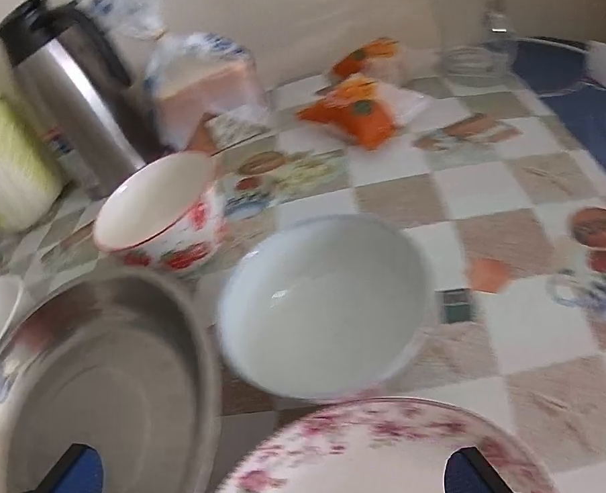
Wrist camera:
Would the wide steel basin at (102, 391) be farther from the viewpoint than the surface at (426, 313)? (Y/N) Y
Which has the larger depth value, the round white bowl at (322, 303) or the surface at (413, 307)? round white bowl at (322, 303)
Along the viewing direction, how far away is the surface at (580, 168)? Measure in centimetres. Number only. 29.1
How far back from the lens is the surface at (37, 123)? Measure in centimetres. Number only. 41.8
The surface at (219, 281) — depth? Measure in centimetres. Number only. 31.6
